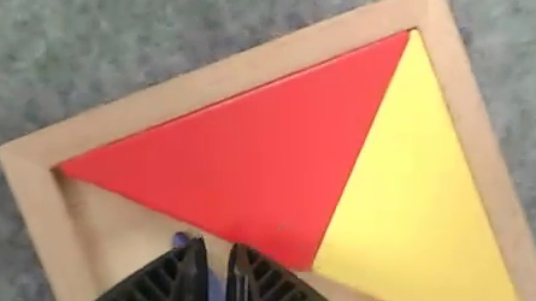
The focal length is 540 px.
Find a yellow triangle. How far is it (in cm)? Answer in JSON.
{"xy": [410, 238], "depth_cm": 14.5}
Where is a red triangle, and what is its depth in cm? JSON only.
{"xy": [254, 166], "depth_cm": 14.0}
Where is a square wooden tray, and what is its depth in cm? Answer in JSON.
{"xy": [93, 235], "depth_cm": 14.3}
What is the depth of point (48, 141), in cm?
13.8
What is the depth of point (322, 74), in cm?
14.1
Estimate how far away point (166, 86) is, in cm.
14.1
